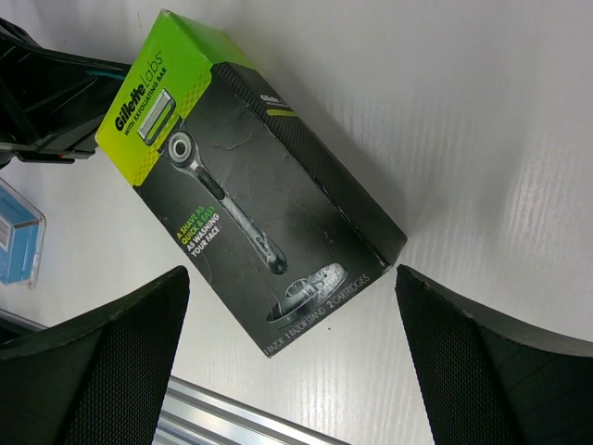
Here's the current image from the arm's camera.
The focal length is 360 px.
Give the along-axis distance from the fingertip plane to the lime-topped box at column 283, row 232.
0.040 metres
